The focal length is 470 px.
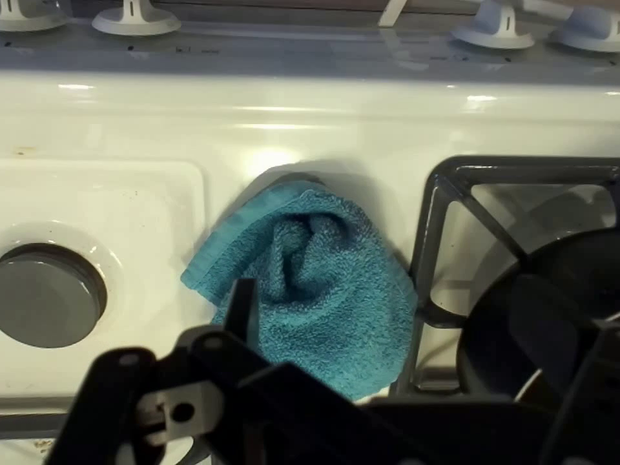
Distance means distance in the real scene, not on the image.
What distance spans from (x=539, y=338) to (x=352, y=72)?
0.663ft

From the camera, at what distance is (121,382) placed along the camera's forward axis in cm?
9.8

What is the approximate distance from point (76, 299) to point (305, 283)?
17.4 centimetres

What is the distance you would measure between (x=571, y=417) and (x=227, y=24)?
0.342 metres

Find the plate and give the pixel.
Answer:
(152, 219)

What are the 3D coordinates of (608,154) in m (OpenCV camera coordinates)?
(0.195, -0.051, 0.315)

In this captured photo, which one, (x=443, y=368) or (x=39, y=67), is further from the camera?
(x=443, y=368)

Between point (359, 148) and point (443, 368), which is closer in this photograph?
point (359, 148)

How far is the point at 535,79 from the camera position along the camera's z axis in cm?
29.8

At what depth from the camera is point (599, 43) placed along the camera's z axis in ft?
1.077

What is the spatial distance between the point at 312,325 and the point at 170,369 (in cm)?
18.2

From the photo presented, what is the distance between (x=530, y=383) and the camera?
0.257m

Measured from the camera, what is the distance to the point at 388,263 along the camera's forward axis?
0.973 ft

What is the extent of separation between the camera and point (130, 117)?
0.929 ft

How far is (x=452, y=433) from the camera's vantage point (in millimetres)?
88

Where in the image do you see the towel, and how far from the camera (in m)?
(340, 323), 0.288 m

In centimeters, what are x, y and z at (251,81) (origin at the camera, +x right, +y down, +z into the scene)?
(-3.5, -8.9, 27.9)

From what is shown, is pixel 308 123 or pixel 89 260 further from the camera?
pixel 89 260

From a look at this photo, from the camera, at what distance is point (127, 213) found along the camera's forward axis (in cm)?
33.0
